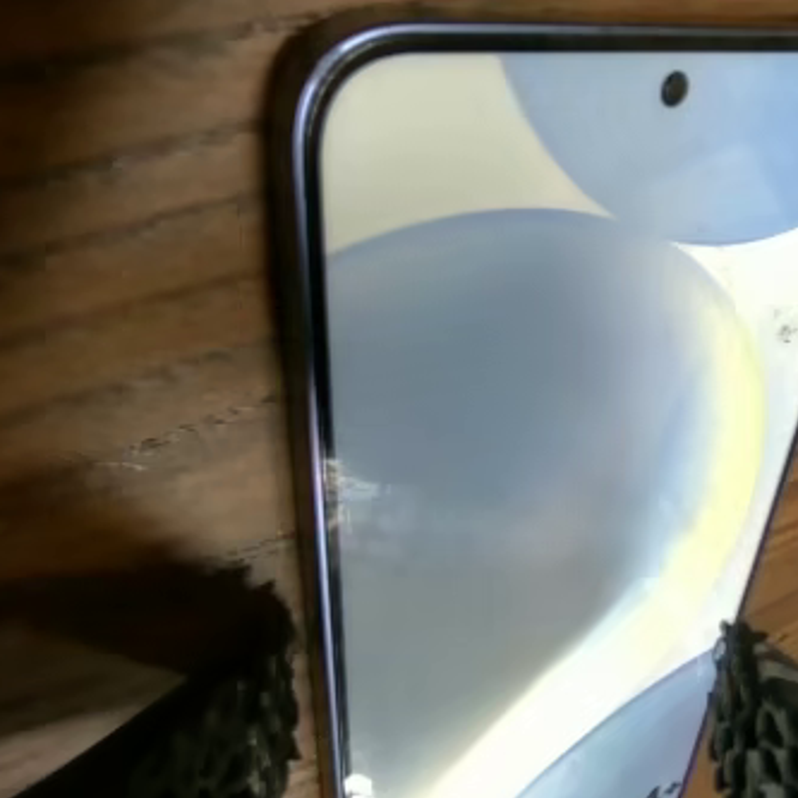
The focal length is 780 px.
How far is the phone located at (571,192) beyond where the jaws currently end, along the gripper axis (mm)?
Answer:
9 millimetres.
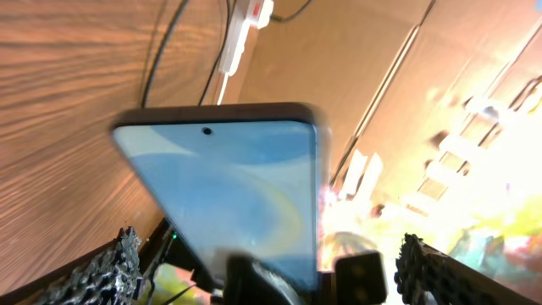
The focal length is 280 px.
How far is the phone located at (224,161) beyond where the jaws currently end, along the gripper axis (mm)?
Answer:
18 millimetres.
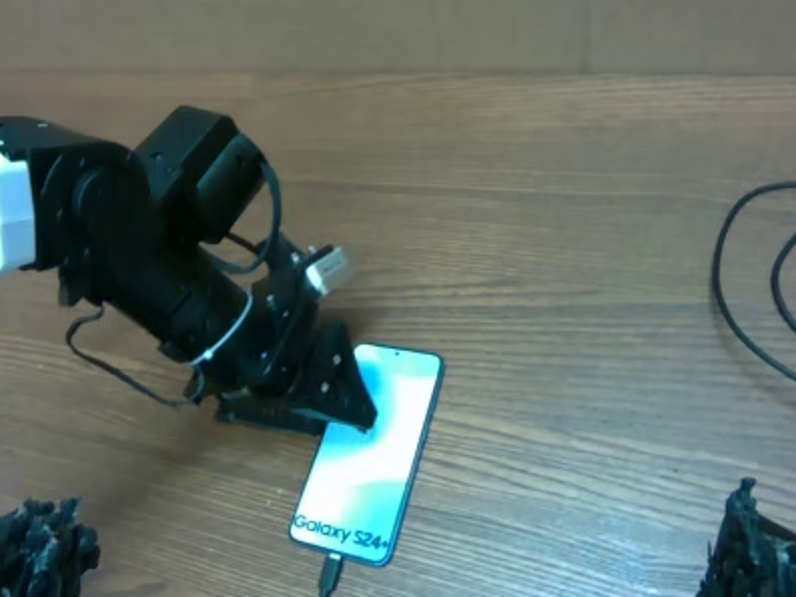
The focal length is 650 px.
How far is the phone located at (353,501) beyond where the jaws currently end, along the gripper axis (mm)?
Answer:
280 millimetres.
